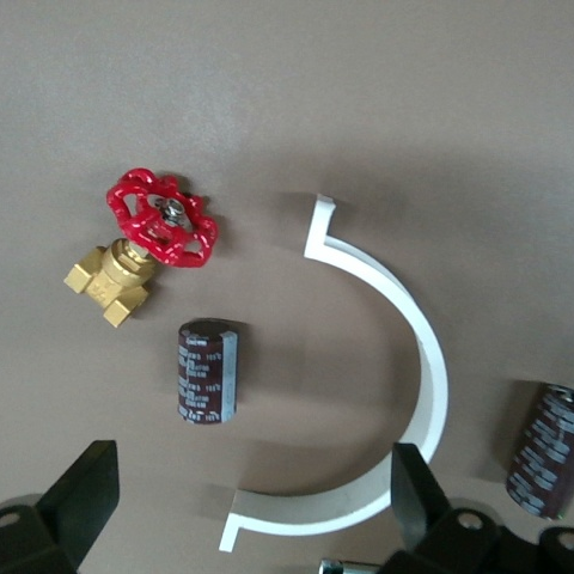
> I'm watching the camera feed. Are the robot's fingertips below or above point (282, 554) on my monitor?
above
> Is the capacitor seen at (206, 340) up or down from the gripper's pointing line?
up
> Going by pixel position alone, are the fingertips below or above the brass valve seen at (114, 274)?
below
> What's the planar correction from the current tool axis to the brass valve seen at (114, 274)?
6.7 centimeters left, then 6.6 centimeters up
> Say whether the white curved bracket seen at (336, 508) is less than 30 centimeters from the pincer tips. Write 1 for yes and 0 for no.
1
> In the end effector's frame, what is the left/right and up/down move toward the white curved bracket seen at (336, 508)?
3.9 centimeters right, then 6.4 centimeters down
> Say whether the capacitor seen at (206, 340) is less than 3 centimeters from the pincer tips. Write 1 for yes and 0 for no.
0
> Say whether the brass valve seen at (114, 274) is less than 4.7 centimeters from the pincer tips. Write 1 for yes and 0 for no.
0
